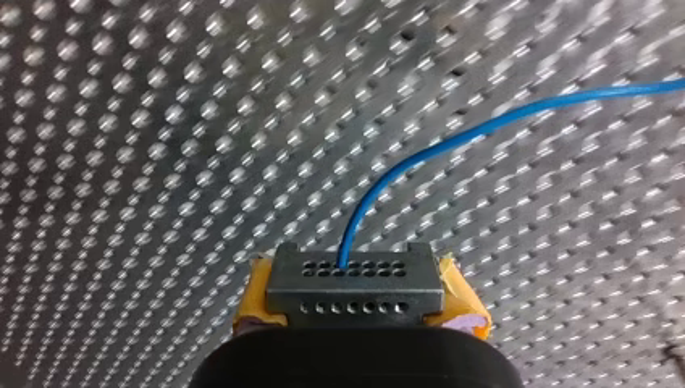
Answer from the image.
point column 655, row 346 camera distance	300 mm
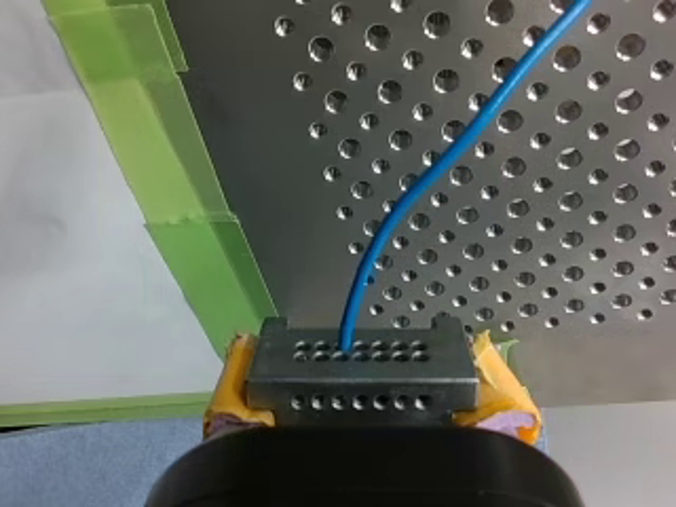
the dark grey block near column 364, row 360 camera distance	114 mm
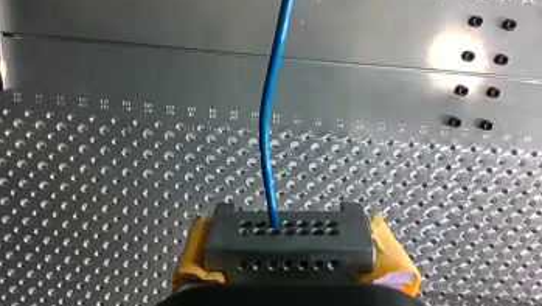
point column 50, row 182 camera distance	460 mm
